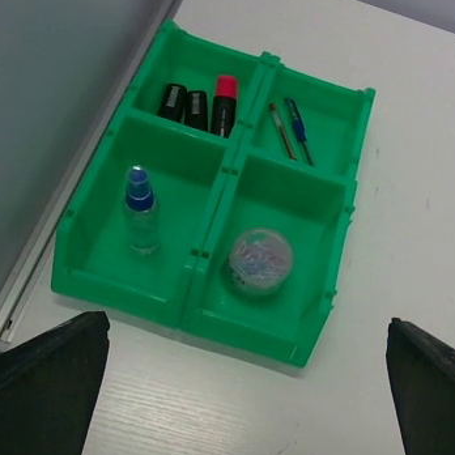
<question>Is 50 cm more than the distance from the fingertips to the blue-capped bottle at pixel [139, 205]? (yes/no)</question>
<answer>Yes.</answer>
